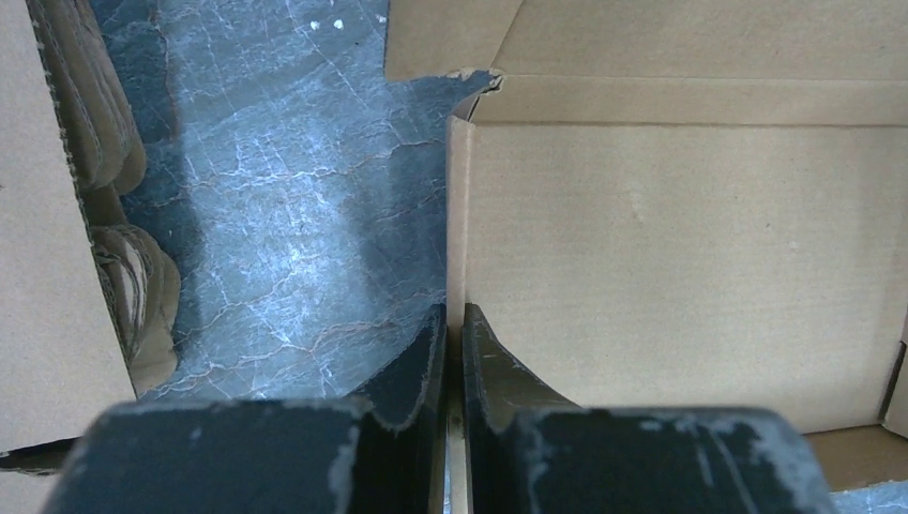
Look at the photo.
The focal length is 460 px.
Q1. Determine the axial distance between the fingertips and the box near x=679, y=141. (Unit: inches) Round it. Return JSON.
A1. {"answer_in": 2}

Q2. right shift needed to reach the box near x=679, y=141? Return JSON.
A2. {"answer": true}

